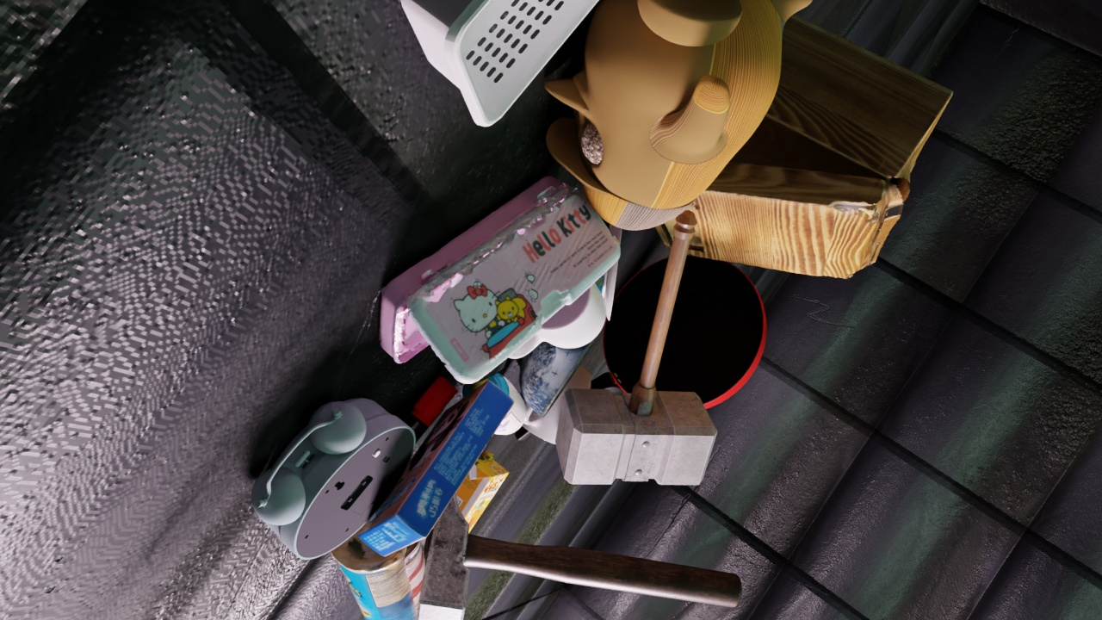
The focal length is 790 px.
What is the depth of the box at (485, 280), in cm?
59.7
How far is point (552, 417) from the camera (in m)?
0.91
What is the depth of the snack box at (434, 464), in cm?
68.0
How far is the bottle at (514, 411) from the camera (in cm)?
78.5
